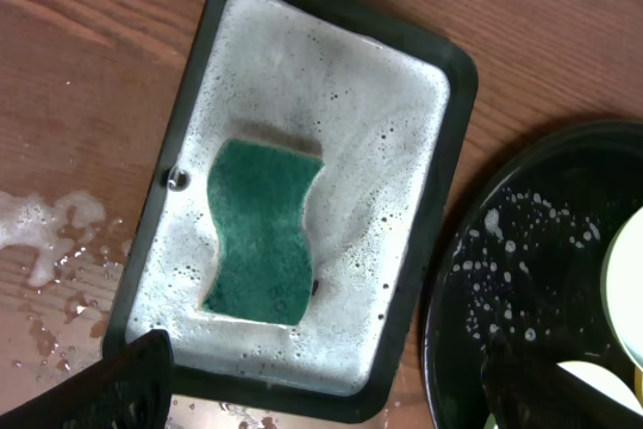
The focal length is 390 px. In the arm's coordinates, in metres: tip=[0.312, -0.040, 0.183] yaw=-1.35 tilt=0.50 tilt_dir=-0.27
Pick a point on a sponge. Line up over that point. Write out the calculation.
Sponge: pixel (262, 232)
Spot straight below the gripper: (264, 262)
Offset right in the picture ≈ -0.002 m
Offset up in the picture ≈ 0.019 m
Picture right, in the arm's axes = (cos(yaw), sin(yaw)) = (cos(-1.35), sin(-1.35)) = (0.219, -0.976)
Picture up, in the arm's axes = (-sin(yaw), cos(yaw)) = (0.976, 0.219)
Move = offset right × picture right + offset up × picture up = -0.002 × (0.219, -0.976) + 0.019 × (0.976, 0.219) = (0.018, 0.006) m
New position = tip + move = (0.312, -0.040) + (0.018, 0.006) = (0.330, -0.034) m
Distance to move = √(0.018² + 0.006²) = 0.019 m
Lined up before moving (within 0.02 m)? 0.019 < 0.02, so yes
